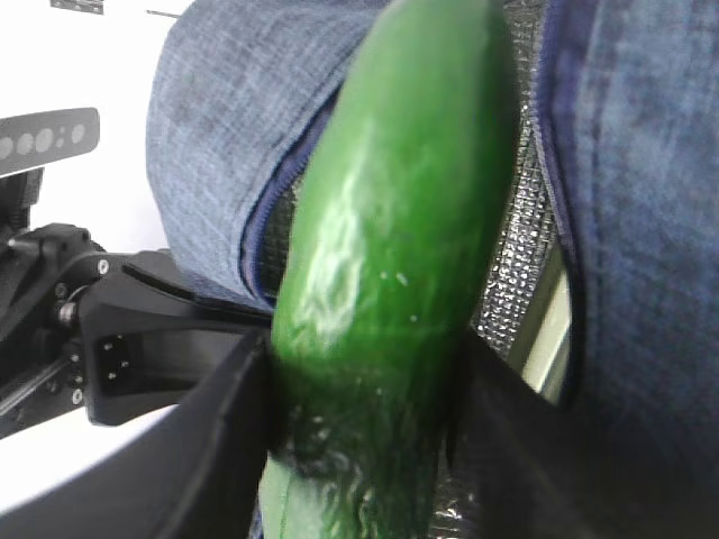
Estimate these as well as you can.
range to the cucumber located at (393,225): 8.7 centimeters
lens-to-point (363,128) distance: 8.6 centimeters
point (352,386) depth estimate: 9.5 centimeters
